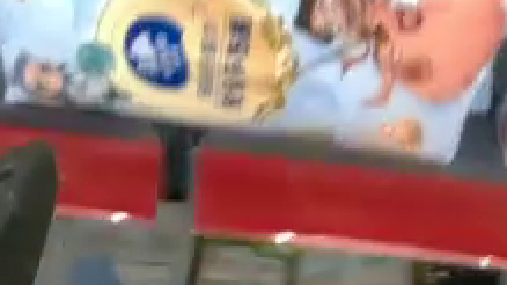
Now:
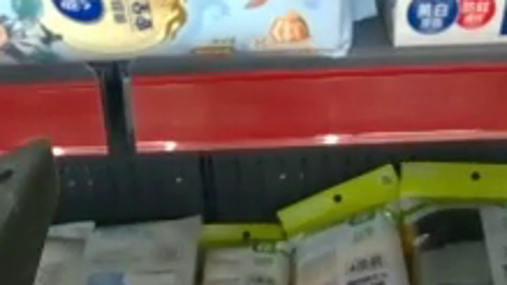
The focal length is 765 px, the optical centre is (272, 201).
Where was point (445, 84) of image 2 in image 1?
out of view
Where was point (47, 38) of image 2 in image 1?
[111, 94]
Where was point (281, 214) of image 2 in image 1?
hidden
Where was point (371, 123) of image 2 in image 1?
[460, 240]
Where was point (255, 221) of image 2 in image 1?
hidden
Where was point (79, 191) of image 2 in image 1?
hidden
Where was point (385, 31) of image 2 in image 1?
[497, 137]
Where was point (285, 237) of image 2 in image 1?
hidden
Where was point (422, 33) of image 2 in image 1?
out of view
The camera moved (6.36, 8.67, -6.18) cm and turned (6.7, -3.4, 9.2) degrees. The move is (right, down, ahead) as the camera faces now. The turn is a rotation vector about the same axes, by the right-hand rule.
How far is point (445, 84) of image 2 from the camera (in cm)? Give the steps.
Same point in image 1: out of view, so can't triangulate
Depth by eye ≈ 40.5 cm
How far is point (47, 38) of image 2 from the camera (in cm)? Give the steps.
Same point in image 1: (111, 94)
Lens distortion: small
Corrected for the turn = (111, 94) rotated by (-6.7, 3.4, -9.2) degrees = (151, 207)
Disparity in y = 207 - 38 = 169 px
Pixels from centre = 207 - 201 = 6 px
Depth = (focal length * move down - pixels from centre * move ahead) / disparity = (765 * 8.67 - 6 * (-6.18)) / 169 = (6632.55 - (-37.08)) / 169 = 6669.63 / 169 = 39.5 cm
